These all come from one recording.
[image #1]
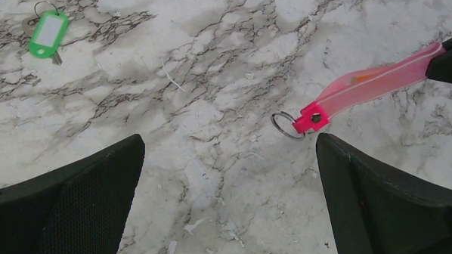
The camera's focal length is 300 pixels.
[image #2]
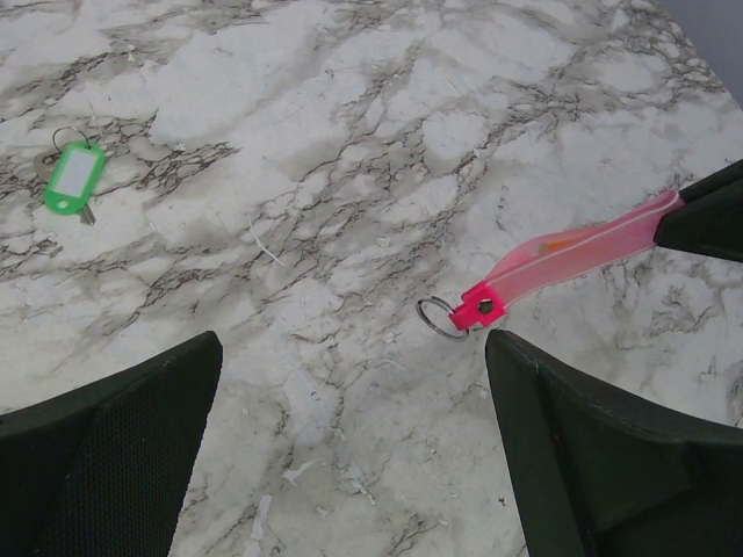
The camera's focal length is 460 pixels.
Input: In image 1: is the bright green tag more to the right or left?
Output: left
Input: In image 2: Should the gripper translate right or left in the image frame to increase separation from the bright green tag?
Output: right
